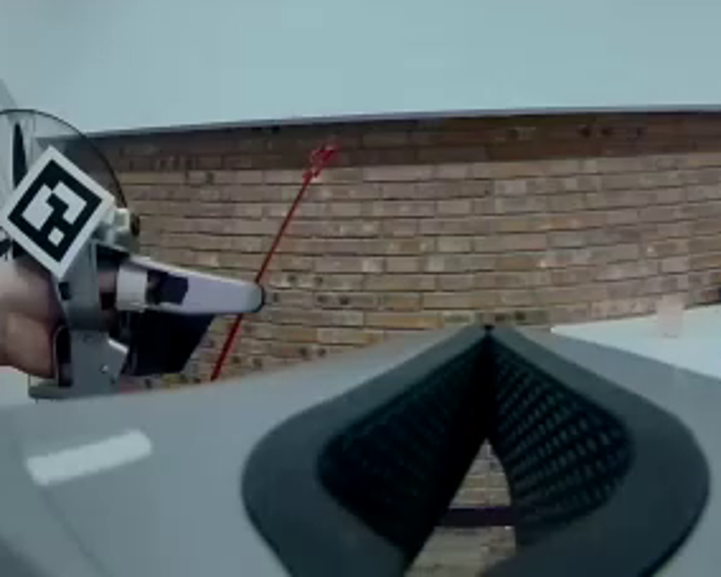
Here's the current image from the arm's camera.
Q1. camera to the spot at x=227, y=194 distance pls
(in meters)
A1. 1.421 m

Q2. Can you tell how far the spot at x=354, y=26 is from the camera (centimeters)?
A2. 101.5 cm

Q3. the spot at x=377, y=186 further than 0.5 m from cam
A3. yep

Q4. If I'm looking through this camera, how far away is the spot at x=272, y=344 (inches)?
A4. 57.5 in

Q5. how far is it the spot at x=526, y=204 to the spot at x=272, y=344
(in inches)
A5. 39.0 in

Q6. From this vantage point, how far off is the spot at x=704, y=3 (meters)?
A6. 0.636 m

